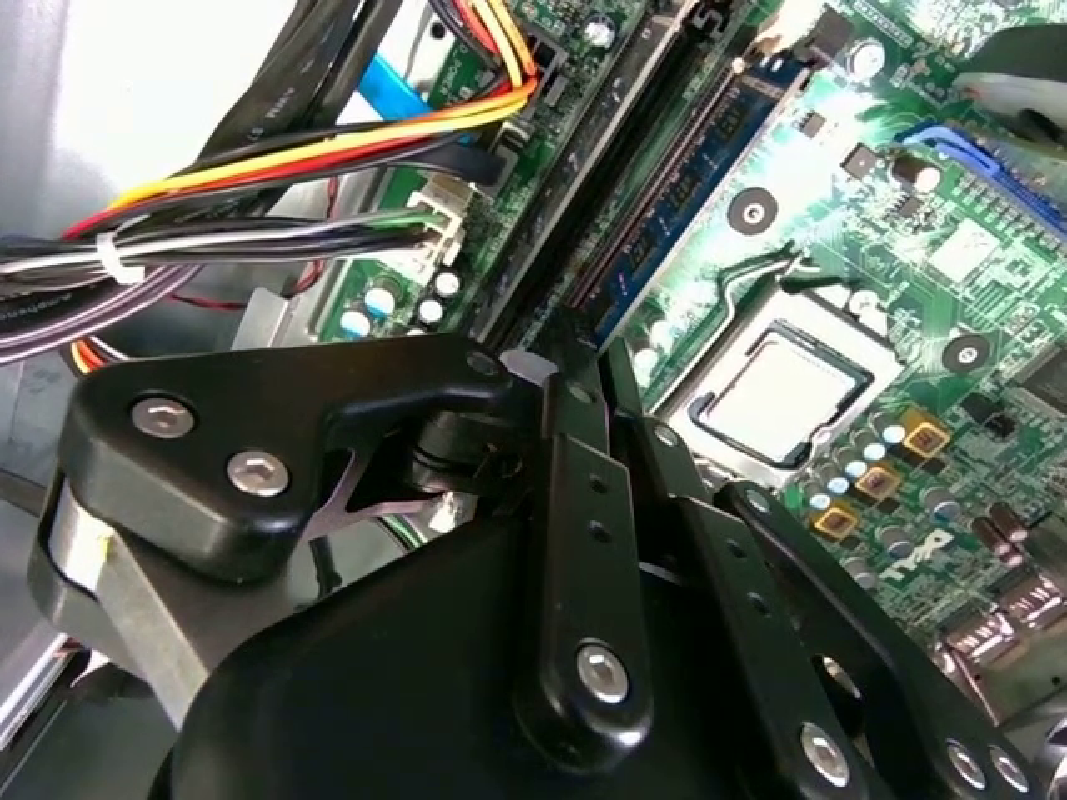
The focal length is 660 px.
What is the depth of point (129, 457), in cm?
6.8
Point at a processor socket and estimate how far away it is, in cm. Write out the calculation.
Pixel: (791, 374)
Opposite edges: (704, 455), (846, 313)
Size in pixels = sqrt((846 - 704)^2 + (455 - 313)^2) = 201 px
True size ≈ 5.5 cm
Depth = focal length * true size / size in pixels = 660 * 5.5 / 201 = 18.1 cm
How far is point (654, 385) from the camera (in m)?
0.188
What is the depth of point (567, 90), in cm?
14.8
